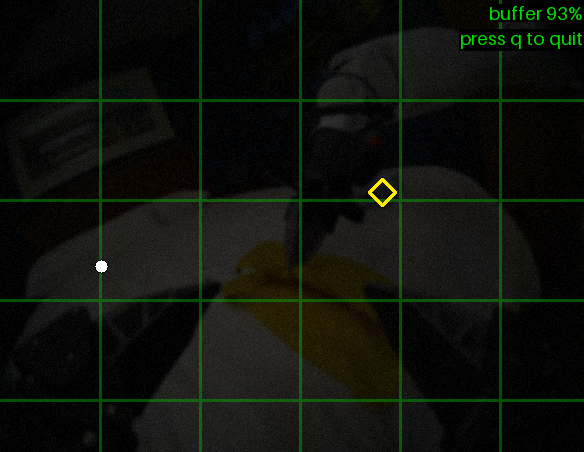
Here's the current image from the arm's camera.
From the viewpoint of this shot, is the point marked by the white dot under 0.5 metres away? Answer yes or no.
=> No.
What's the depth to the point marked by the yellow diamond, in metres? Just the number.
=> 0.45
